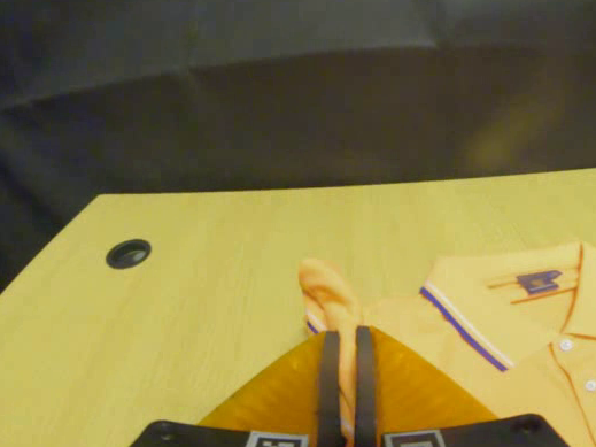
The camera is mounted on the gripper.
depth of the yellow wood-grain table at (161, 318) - 28.8cm
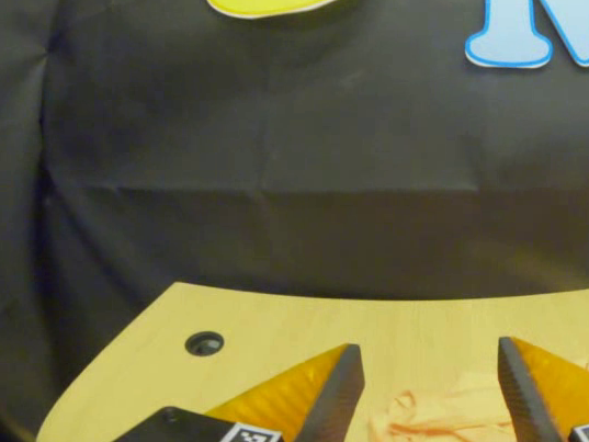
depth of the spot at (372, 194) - 47.8cm
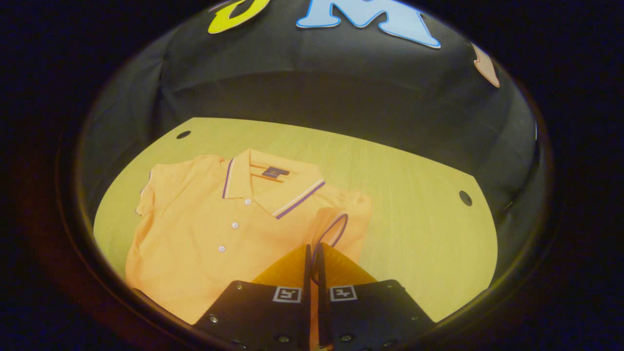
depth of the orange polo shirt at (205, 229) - 16.7cm
